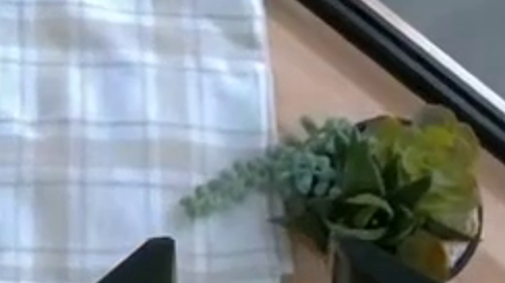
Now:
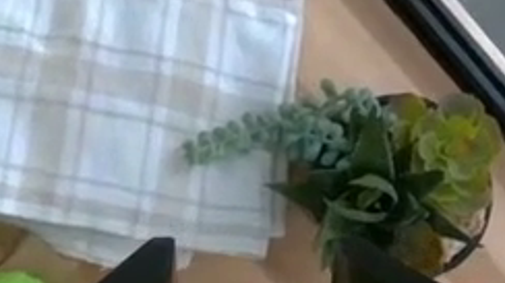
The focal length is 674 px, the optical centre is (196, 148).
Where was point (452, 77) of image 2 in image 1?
[417, 93]
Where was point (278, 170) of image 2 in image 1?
[275, 208]
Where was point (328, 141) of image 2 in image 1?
[317, 172]
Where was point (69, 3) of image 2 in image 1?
[51, 88]
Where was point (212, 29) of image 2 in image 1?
[189, 90]
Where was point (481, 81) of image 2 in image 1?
[446, 93]
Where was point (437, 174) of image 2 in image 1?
[425, 182]
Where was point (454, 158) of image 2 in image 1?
[437, 166]
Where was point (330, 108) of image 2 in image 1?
[313, 143]
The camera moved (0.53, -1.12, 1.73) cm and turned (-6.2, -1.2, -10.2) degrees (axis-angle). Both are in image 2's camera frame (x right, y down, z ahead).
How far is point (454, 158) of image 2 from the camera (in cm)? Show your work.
In image 1: (437, 166)
Lens distortion: small
With the camera's turn undone = (437, 166) rotated by (6.2, 1.2, 10.2) degrees = (452, 137)
Parallax in y = 137 − 158 = -21 px
Pixels from centre = 137 − 148 = -11 px
Depth = (focal length × move down − pixels from centre × move ahead) / parallax = (674 × (-1.12) − (-11) × 1.73) / (-21) = (-754.88 − (-19.03)) / (-21) = -735.85 / (-21) = 35.0 cm
